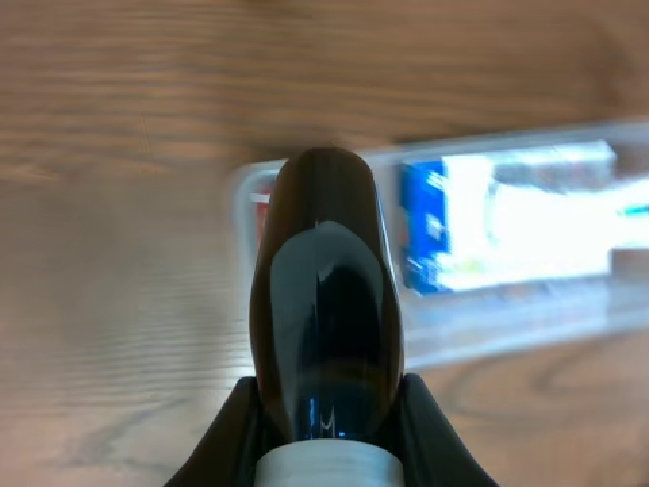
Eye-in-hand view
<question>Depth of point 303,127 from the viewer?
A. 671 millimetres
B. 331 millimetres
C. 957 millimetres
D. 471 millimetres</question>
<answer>B. 331 millimetres</answer>
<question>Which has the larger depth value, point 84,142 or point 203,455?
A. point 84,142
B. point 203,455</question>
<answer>A. point 84,142</answer>
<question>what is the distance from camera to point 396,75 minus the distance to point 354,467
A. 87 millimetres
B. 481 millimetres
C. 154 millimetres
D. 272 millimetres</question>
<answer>D. 272 millimetres</answer>
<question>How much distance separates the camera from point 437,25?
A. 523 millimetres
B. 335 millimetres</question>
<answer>B. 335 millimetres</answer>
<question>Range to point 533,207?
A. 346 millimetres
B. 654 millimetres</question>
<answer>A. 346 millimetres</answer>
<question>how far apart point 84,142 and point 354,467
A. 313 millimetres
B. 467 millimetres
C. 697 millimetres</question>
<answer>A. 313 millimetres</answer>
